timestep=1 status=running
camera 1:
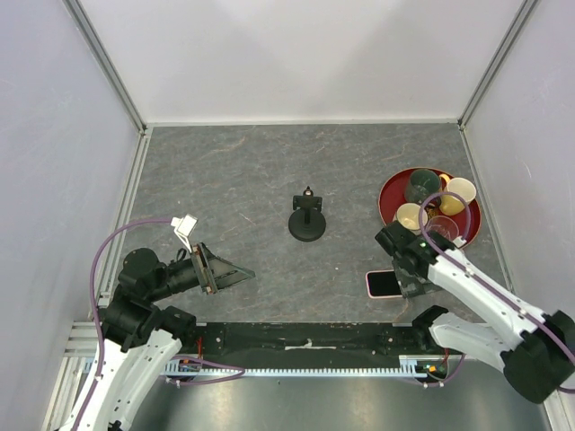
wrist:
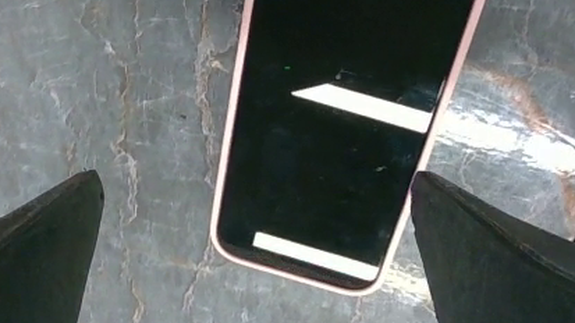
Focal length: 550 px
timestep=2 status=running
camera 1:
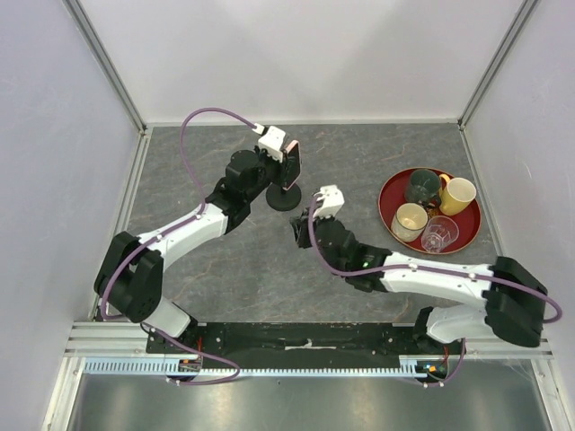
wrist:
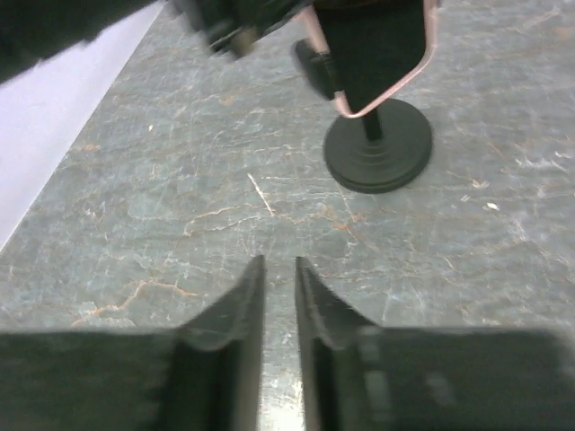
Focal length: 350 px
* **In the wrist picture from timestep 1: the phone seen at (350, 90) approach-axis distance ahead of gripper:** 48 mm
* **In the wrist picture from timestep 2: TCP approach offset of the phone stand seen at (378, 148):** 195 mm
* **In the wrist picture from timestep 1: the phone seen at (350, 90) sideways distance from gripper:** 33 mm right
